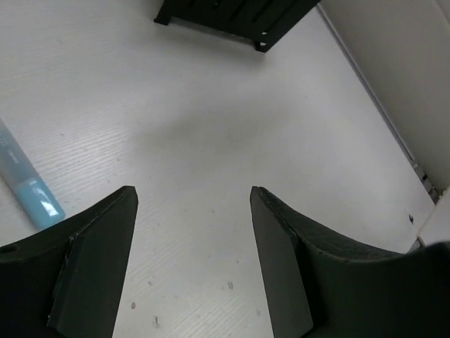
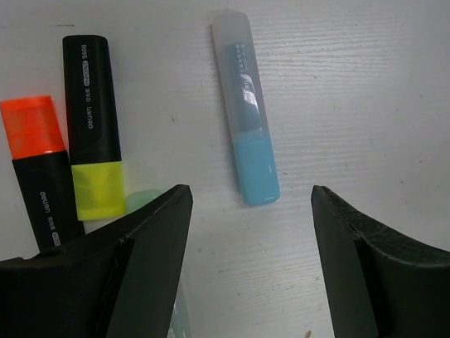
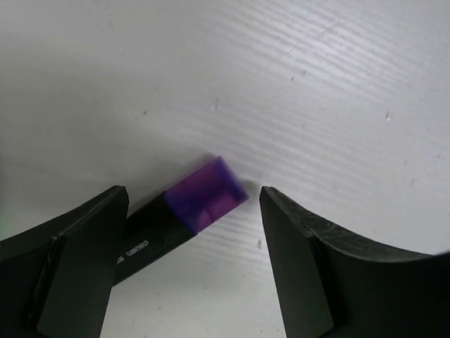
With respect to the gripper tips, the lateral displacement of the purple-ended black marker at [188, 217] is 2 mm to the left.
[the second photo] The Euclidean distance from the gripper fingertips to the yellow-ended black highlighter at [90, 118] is 103 mm.
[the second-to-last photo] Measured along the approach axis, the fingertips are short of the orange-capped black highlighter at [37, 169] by 24 mm.
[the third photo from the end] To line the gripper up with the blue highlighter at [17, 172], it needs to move 155 mm to the left.
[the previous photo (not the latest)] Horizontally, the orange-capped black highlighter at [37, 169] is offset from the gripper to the left.
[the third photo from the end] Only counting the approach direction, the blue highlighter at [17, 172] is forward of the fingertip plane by 73 mm.
